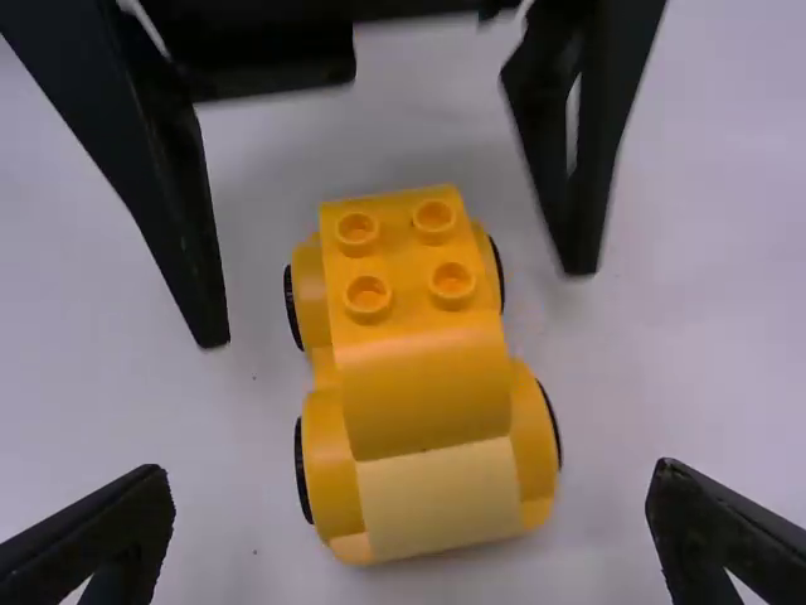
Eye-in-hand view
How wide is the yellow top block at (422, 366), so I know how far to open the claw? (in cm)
3.2

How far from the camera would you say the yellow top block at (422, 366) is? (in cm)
9.1

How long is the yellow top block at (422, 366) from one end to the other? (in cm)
5.6

